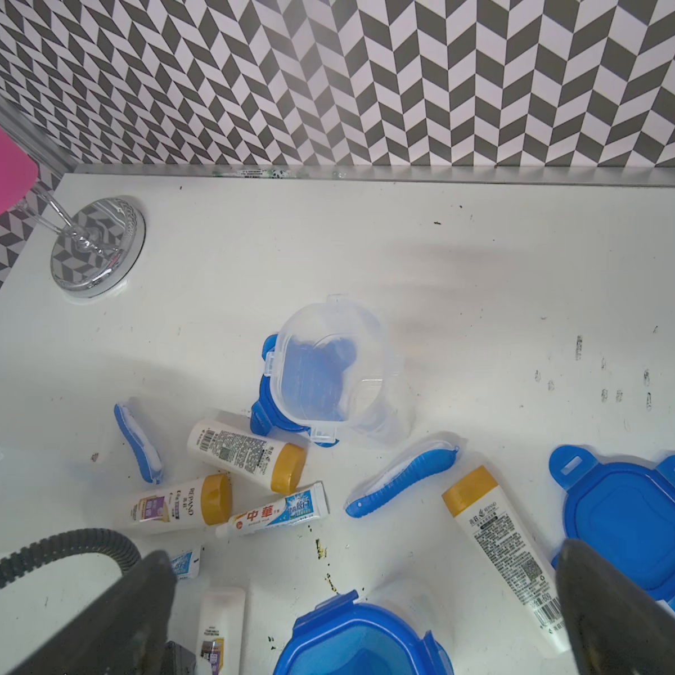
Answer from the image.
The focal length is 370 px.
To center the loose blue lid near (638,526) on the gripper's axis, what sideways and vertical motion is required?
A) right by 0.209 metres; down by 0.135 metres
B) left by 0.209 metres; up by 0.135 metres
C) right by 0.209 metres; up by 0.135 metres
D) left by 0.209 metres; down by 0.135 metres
A
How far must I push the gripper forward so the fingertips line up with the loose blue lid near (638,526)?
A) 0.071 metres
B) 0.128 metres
B
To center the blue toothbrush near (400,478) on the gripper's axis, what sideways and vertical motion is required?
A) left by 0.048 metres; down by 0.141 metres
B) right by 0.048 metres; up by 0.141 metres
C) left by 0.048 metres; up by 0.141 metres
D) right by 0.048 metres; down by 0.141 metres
D
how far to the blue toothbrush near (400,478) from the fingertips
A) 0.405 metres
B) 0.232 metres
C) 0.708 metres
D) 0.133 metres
B
